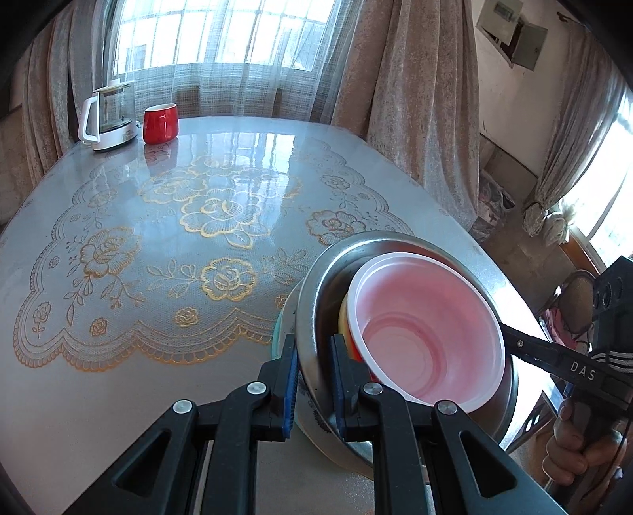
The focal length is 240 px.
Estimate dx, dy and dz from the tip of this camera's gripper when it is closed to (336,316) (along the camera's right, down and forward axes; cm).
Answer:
(1.3, -1.2, 1.2)

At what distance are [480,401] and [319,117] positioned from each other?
3.863ft

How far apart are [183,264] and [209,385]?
0.427ft

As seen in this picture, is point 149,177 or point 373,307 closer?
point 373,307

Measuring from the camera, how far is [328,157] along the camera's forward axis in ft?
1.683

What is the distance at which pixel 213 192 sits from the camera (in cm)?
32.3

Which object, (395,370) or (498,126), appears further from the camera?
(498,126)

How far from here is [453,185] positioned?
3.686 ft

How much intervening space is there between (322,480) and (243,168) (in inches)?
17.57

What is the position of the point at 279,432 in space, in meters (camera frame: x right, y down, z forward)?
(-0.011, 0.048, 0.063)

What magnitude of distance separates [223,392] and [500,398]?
0.204 meters

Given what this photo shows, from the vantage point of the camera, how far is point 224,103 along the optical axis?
2.511 ft

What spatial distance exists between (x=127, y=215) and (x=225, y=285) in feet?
0.631

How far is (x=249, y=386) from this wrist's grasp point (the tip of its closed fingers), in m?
0.057

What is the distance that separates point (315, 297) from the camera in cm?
12.9

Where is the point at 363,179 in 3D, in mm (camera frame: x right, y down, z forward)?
(102, -205, 474)

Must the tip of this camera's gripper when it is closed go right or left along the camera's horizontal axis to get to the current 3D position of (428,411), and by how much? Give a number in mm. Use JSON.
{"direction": "right", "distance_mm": 40}

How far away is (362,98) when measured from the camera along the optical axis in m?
0.805

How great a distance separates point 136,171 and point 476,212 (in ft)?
5.572

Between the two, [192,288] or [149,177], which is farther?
[149,177]

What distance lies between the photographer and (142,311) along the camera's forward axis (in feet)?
0.587

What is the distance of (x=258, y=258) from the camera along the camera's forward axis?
25.8 centimetres

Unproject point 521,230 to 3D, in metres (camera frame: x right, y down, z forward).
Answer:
(1.709, -0.383, 1.441)

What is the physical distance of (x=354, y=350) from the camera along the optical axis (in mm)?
110

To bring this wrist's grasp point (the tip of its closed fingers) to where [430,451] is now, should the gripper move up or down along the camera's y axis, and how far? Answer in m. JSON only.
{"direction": "down", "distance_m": 0.022}

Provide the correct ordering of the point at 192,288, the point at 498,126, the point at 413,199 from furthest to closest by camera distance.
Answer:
the point at 498,126, the point at 413,199, the point at 192,288

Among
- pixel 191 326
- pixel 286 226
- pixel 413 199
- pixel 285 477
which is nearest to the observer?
pixel 285 477
